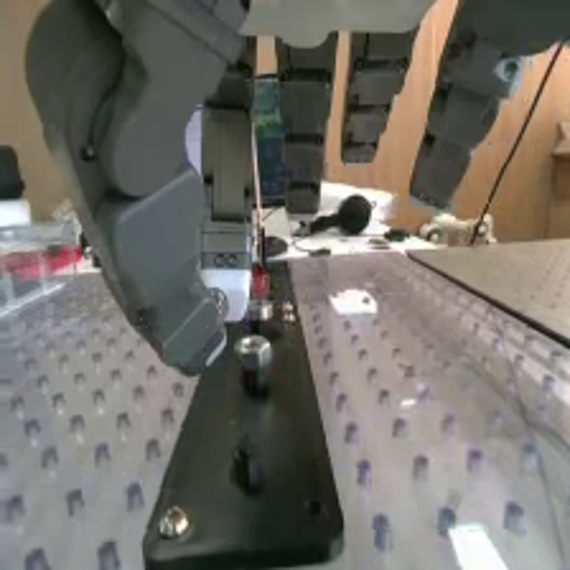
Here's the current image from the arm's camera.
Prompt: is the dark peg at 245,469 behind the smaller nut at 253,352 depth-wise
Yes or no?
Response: no

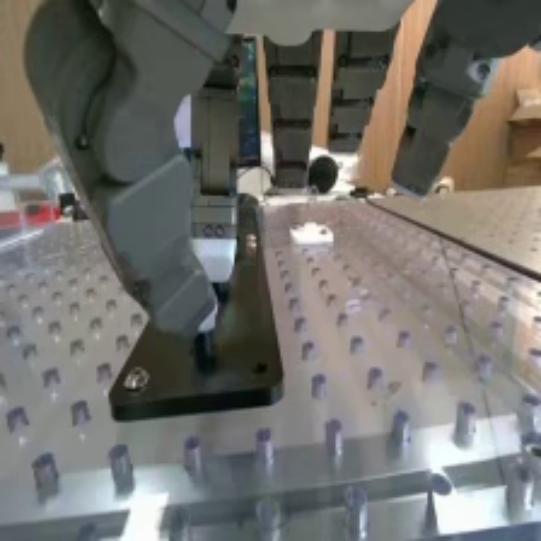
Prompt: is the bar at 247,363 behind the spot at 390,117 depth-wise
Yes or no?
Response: no

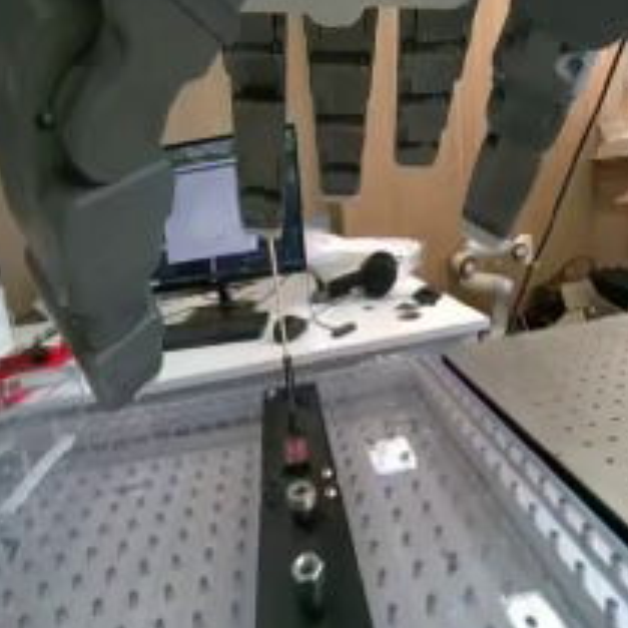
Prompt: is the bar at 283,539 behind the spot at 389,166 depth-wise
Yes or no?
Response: no

